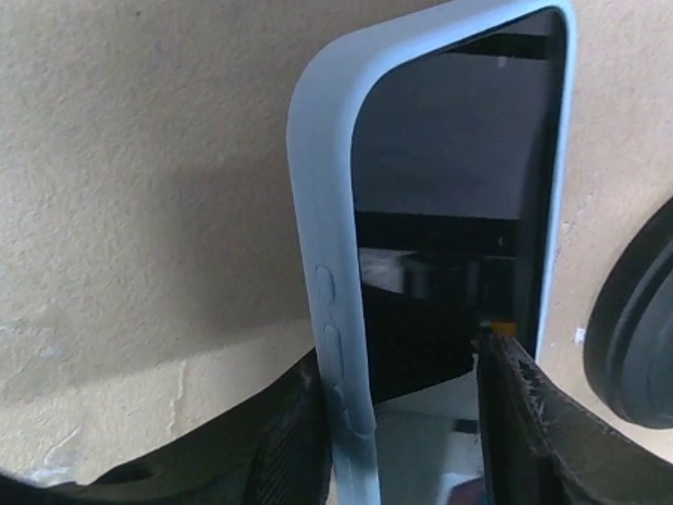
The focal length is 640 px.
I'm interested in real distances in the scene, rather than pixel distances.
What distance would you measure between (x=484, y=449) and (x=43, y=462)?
0.323ft

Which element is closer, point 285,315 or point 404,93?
point 404,93

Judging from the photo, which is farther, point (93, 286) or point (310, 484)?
point (93, 286)

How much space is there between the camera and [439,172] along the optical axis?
11.5 cm

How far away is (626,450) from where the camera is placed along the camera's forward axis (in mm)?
79

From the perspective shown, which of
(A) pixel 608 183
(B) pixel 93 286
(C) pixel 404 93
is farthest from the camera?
(A) pixel 608 183

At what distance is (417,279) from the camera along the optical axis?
0.12 meters

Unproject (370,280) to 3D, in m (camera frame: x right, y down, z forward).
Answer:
(0.006, 0.005, 0.116)

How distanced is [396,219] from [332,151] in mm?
24

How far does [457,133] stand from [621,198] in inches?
3.49

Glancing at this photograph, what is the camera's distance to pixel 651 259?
180 mm

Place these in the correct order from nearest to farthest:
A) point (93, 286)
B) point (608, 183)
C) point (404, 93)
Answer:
1. point (404, 93)
2. point (93, 286)
3. point (608, 183)

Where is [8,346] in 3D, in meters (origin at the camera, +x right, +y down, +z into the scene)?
(-0.063, 0.018, 0.139)

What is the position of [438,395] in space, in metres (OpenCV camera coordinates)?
(0.022, 0.030, 0.135)

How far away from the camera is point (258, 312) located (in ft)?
0.51

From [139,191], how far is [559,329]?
5.22 inches

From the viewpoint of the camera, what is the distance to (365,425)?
0.12m

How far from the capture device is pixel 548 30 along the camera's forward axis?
115 millimetres

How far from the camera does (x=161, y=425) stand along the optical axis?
162 mm

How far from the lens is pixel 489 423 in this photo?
128mm

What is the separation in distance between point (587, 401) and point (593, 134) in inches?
4.34

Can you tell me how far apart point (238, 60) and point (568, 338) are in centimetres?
13.8
